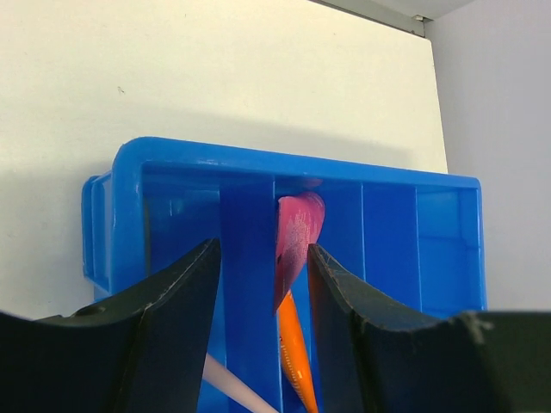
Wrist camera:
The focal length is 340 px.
Q1. With the surface at <121, 97> as zero, what's the depth of the surface at <536, 33>?
A1. I'd say 22.1 cm.

Q2. closest to cam between the surface at <138, 299> and the surface at <546, 187>?
A2. The surface at <138, 299> sits closer.

Q3. Okay, the surface at <138, 17> versus the surface at <524, 21>: which one's closer to the camera?
A3. The surface at <138, 17>, by the look of it.

Q4. What is the Euclidean distance between the surface at <257, 380> and the surface at <121, 97>?
A4. That's roughly 18.8 cm.

Q5. From the camera, how far is the surface at <257, 380>?
A5. It's about 20.2 cm away.

